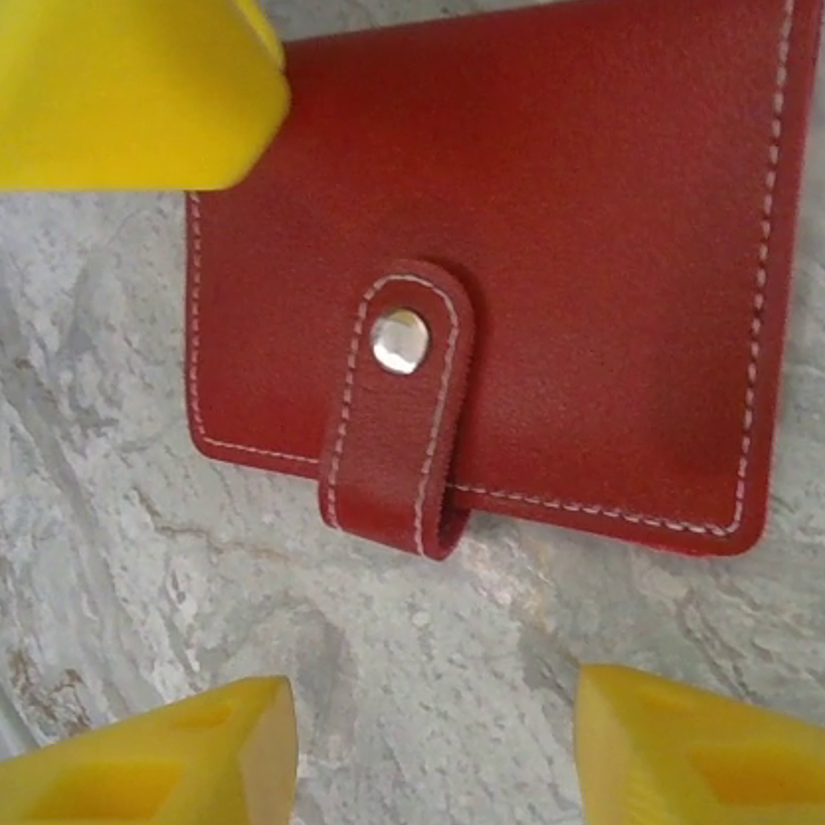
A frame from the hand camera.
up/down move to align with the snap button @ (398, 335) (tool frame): Up 34 millimetres
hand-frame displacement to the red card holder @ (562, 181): Right 18 millimetres, up 56 millimetres, forward 41 millimetres
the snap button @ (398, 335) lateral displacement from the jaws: Left 5 millimetres
